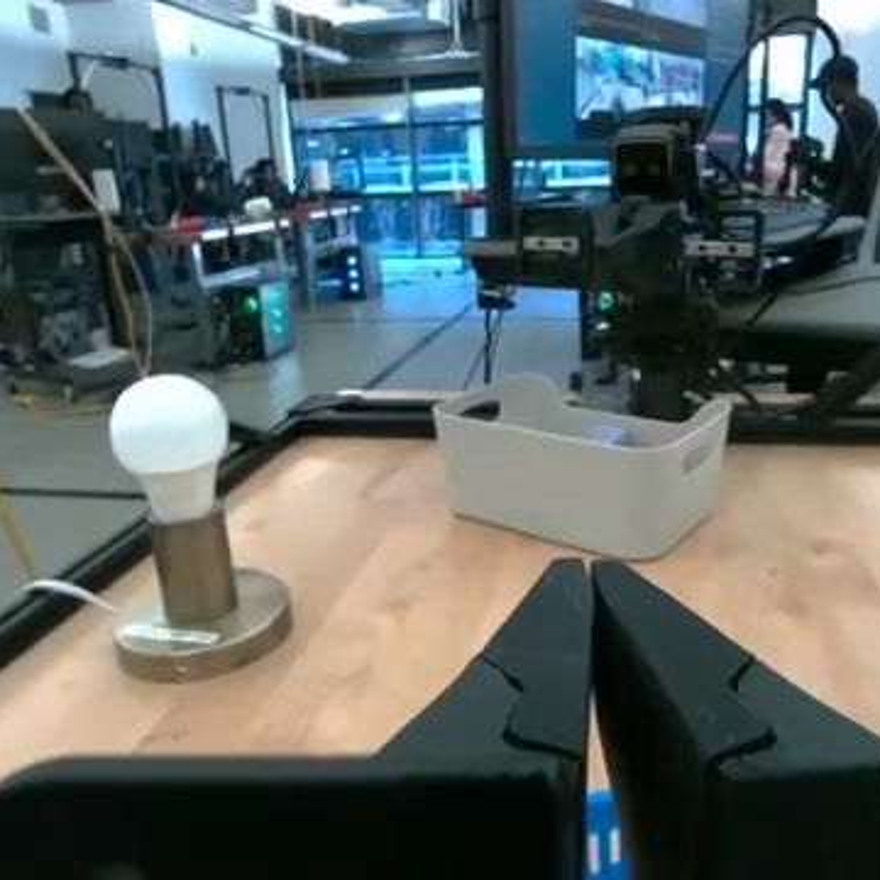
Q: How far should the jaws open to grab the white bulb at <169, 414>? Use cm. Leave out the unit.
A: 5.4
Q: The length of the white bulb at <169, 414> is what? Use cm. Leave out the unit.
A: 7.9
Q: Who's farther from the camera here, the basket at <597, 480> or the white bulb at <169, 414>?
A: basket
